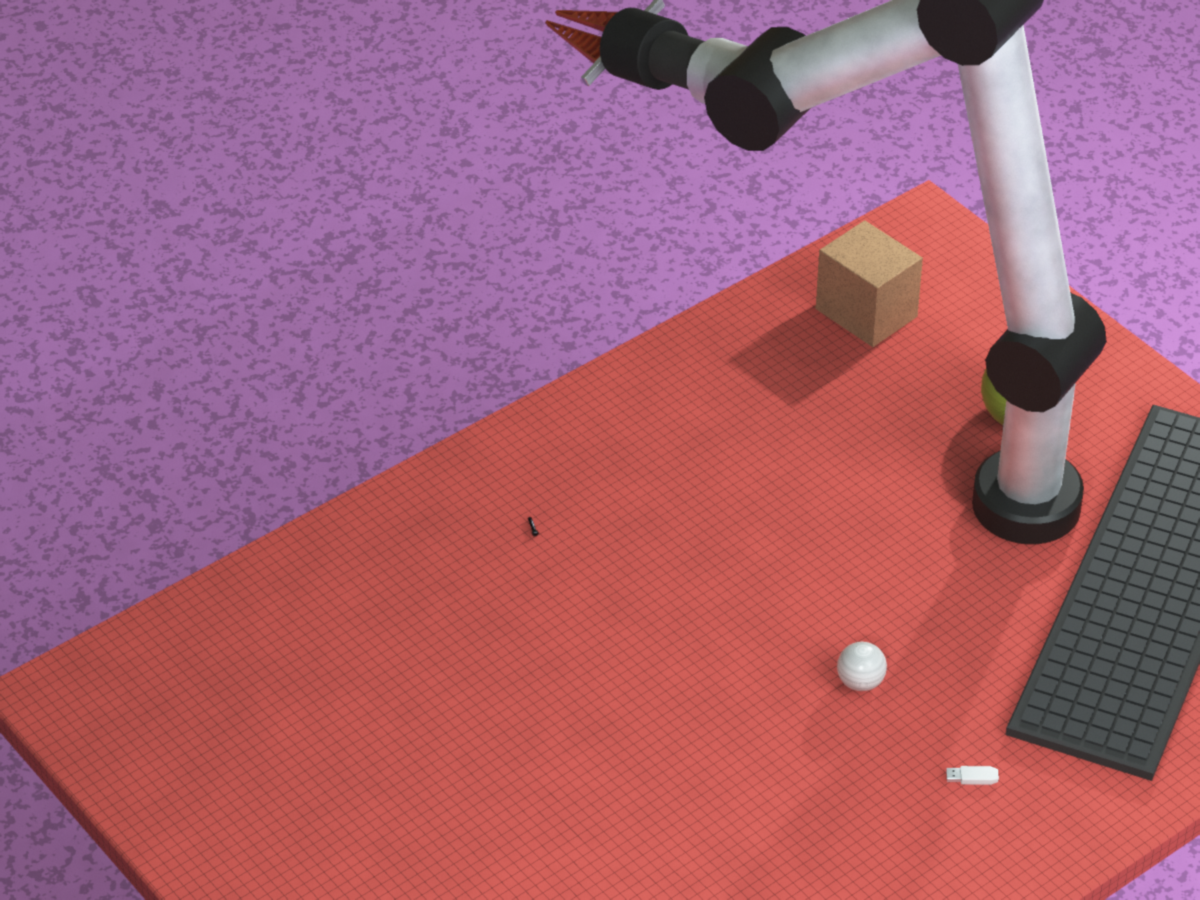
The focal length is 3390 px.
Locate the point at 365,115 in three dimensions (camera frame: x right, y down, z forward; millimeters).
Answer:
(-311, -443, 4491)

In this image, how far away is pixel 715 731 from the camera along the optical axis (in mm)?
2903

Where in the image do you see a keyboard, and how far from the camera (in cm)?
(1127, 615), 297.7 cm

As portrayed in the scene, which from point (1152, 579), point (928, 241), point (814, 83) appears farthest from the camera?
point (928, 241)

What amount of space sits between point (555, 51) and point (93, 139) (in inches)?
24.95

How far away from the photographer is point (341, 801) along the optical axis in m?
2.85

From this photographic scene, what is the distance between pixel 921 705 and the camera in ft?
9.59

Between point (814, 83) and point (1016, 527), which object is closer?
point (814, 83)

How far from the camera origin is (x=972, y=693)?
9.627ft

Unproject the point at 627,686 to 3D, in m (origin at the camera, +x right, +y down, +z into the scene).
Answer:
(0.024, 0.205, 2.940)

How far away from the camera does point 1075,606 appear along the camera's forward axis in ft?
9.79

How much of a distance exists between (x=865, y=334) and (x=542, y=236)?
3.713ft

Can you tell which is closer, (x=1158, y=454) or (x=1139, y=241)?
(x=1158, y=454)

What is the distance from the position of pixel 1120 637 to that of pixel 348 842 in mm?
697

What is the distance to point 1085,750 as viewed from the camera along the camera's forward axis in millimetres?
2871

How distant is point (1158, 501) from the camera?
3.08 m

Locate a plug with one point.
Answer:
(972, 775)

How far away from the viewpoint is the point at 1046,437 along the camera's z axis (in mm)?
2991

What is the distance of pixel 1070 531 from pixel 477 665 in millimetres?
558
